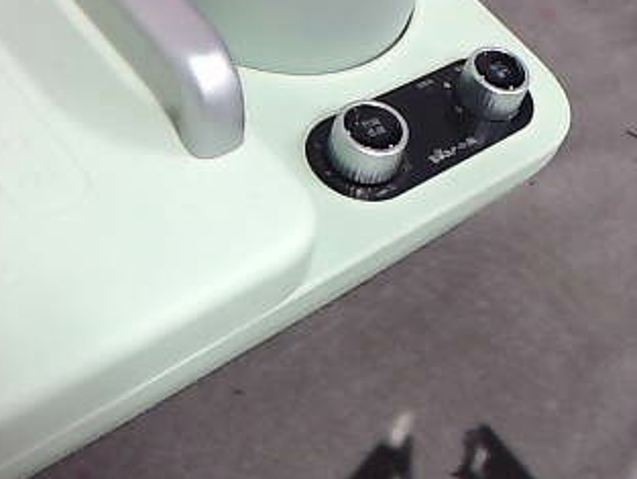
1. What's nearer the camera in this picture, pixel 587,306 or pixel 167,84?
pixel 167,84
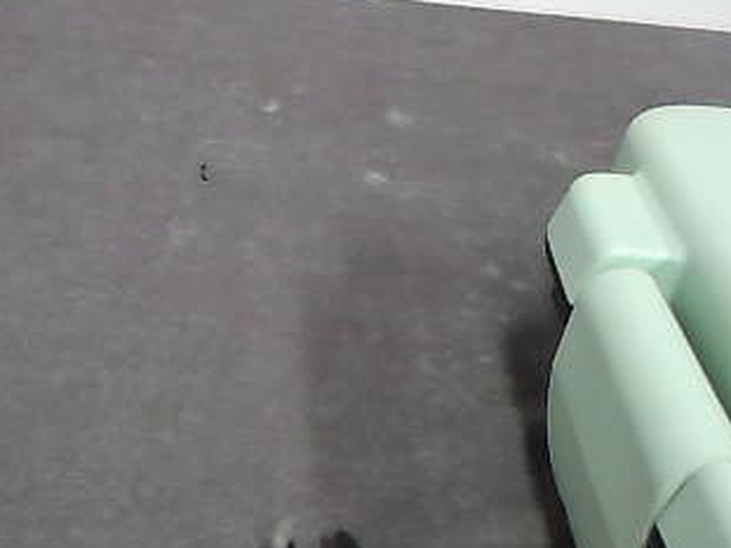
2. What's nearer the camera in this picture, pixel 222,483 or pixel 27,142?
pixel 222,483
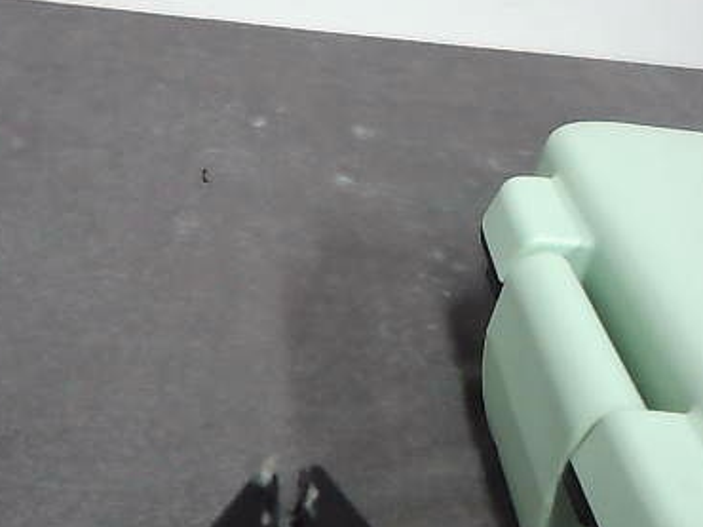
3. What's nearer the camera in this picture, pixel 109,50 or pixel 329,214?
pixel 329,214
